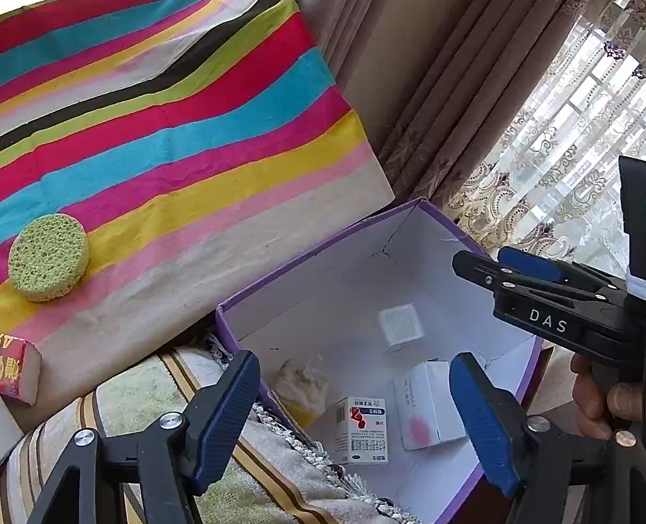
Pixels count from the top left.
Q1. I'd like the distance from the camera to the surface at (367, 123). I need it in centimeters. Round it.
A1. About 94 cm from the camera.

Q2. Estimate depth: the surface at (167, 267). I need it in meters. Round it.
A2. 0.24 m, roughly.

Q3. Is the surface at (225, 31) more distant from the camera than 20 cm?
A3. yes

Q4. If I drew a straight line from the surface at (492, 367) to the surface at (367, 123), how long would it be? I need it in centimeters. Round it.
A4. Close to 80 cm.

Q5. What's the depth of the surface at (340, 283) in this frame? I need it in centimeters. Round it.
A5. I'd estimate 41 cm.

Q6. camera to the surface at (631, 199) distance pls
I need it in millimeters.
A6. The camera is 99 mm from the surface at (631, 199).

